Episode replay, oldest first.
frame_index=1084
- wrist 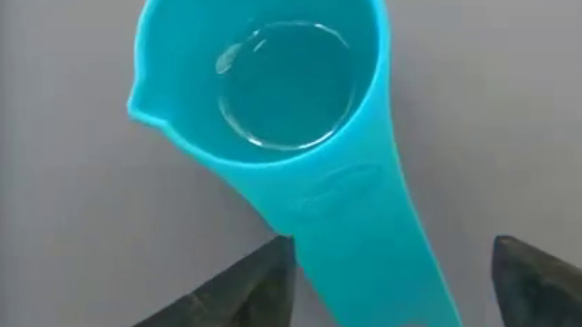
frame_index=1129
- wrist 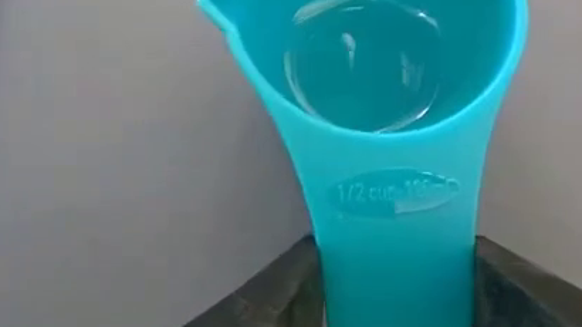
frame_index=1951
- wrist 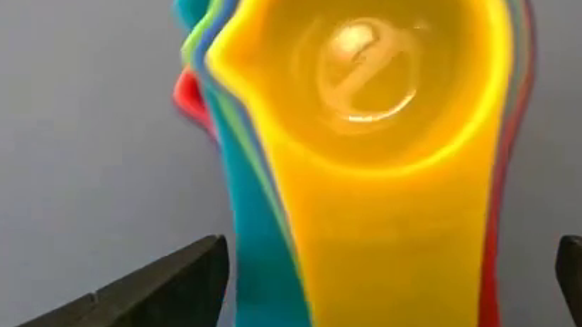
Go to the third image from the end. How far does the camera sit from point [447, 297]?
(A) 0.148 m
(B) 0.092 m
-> (A)
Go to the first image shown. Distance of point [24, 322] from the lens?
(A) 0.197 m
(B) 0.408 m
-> (A)
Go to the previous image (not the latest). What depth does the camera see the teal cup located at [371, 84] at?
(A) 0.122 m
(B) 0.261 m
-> (A)
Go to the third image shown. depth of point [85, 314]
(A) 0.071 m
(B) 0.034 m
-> (A)
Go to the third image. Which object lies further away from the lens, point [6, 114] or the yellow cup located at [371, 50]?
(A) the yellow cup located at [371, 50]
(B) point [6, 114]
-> (B)
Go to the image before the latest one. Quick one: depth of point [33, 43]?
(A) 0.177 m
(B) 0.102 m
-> (A)
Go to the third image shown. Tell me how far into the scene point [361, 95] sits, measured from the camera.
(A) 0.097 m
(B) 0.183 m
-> (A)
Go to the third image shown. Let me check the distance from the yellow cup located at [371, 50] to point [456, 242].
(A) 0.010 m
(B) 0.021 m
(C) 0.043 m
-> (C)
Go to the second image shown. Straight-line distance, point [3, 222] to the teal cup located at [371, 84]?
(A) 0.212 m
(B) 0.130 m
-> (B)
